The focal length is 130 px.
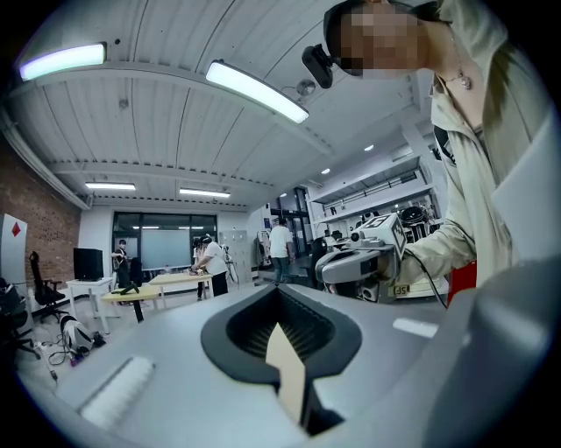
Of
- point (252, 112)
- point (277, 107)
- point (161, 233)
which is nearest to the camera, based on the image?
point (277, 107)

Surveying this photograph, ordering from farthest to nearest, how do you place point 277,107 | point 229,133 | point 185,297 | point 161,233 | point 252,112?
1. point 161,233
2. point 185,297
3. point 229,133
4. point 252,112
5. point 277,107

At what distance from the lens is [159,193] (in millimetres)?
3025

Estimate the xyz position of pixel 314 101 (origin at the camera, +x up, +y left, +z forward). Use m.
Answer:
(1.727, -0.491, 1.470)

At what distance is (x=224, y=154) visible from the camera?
2292 mm

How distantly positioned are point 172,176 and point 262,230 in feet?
12.649

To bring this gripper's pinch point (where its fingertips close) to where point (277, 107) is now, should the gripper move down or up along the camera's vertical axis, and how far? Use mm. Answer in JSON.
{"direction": "up", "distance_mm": 1342}

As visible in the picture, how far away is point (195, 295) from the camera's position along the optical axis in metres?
3.178

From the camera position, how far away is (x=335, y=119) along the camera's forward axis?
71.03 inches

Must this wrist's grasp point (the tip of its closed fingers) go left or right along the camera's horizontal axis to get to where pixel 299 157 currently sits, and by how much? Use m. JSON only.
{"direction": "right", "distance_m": 0.427}

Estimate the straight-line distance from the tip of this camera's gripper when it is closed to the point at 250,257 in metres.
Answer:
5.151

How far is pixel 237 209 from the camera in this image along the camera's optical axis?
5116 mm

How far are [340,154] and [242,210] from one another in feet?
13.180

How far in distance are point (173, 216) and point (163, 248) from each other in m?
1.129

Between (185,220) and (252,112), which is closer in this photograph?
(252,112)

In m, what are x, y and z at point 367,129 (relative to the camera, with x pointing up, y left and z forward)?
(1.828, -1.725, 2.006)

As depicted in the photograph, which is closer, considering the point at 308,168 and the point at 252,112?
the point at 252,112

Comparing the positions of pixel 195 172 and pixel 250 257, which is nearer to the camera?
pixel 195 172

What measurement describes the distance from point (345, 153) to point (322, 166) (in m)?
0.672

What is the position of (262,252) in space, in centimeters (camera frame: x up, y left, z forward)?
(-119.7, 69.0, 521.4)

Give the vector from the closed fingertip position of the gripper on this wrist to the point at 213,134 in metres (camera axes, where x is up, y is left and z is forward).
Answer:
(1.464, 1.061, 1.643)

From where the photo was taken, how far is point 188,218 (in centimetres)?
420.5

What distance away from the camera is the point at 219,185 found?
3.444 m

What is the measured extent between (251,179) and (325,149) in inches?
79.44

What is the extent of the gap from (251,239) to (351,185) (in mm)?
4218

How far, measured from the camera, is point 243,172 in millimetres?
3047

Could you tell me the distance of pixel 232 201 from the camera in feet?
15.637
